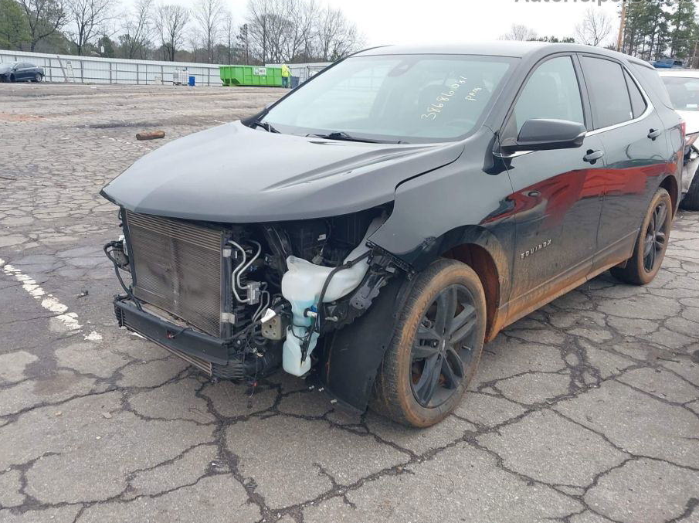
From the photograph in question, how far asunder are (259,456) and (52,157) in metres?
9.00

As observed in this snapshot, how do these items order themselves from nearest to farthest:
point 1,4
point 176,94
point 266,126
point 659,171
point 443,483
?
point 443,483
point 266,126
point 659,171
point 176,94
point 1,4

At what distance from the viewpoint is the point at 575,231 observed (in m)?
3.82

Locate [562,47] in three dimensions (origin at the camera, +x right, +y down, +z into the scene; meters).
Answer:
(1.35, -1.35, 3.92)

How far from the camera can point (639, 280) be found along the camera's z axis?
16.9 feet

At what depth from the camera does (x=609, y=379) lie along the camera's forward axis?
3.65m

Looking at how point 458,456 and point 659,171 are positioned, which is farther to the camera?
point 659,171

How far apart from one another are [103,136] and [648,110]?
10638mm

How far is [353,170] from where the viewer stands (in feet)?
8.91

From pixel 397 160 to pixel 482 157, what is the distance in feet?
1.69

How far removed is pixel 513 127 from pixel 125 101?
64.9ft

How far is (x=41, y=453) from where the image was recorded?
278 cm

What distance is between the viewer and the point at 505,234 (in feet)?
10.4

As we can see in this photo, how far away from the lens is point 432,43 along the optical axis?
407 cm

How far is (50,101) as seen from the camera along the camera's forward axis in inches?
760

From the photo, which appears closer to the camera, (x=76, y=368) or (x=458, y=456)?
(x=458, y=456)

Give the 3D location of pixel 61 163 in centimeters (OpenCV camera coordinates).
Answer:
(-457, -156, 983)

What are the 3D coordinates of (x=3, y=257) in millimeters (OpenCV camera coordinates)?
(-3024, -34, 5425)

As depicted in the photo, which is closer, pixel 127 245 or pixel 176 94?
pixel 127 245

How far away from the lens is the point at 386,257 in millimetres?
2597

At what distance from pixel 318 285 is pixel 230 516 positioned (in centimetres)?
96

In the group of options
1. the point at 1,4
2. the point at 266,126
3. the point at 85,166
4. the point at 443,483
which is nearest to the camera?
the point at 443,483

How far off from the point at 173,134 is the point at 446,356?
11336mm
